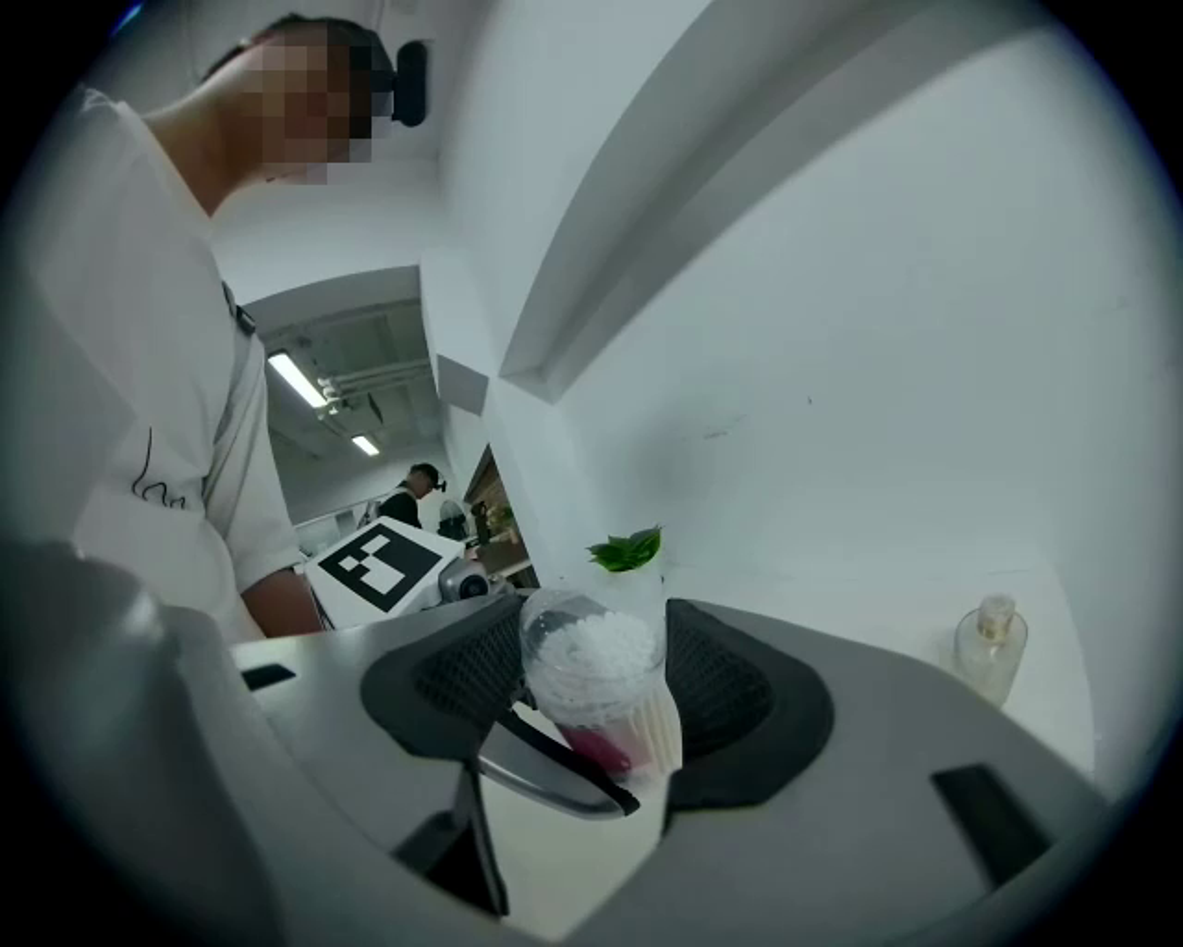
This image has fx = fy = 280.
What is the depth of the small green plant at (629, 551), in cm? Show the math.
Real size ≈ 14.0 cm
Endpoints: (594, 560), (659, 544)
Size in pixels = √((659 − 594)² + (560 − 544)²) = 67 px
Depth = focal length × real size ÷ size in pixels = 280 × 14.0 ÷ 67 = 58.5 cm
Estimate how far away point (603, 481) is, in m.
0.874
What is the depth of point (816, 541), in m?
0.365
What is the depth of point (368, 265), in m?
0.843
